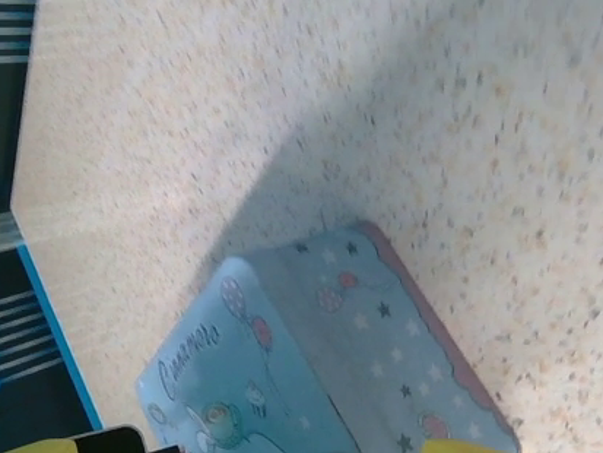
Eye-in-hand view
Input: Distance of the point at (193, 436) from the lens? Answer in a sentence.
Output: The scene depth at the point at (193, 436) is 0.287 m.
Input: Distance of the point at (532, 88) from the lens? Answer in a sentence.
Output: The scene depth at the point at (532, 88) is 0.202 m.
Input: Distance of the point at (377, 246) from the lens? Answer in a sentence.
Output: The scene depth at the point at (377, 246) is 0.257 m.
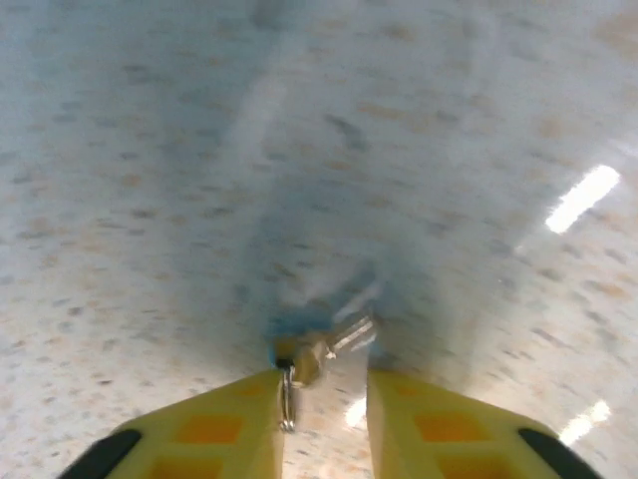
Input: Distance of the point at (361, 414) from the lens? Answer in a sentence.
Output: The scene depth at the point at (361, 414) is 0.096 m.
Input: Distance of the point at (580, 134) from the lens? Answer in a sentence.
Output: The scene depth at the point at (580, 134) is 0.066 m.
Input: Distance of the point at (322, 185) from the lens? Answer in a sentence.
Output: The scene depth at the point at (322, 185) is 0.075 m.
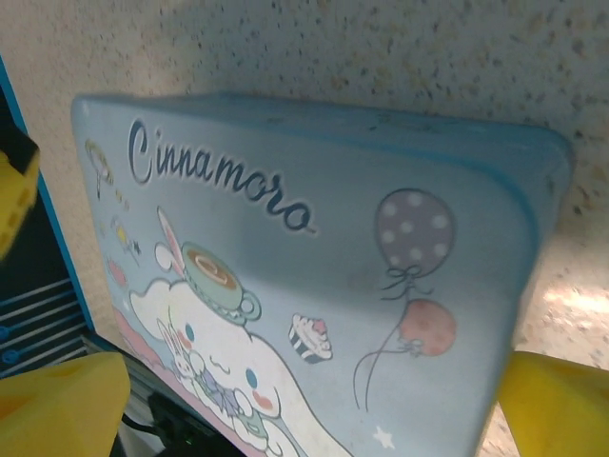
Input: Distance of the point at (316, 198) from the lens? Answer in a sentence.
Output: The scene depth at the point at (316, 198) is 0.087 m.
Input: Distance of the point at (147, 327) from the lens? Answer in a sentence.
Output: The scene depth at the point at (147, 327) is 0.170 m.
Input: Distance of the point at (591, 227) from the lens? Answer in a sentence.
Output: The scene depth at the point at (591, 227) is 0.113 m.
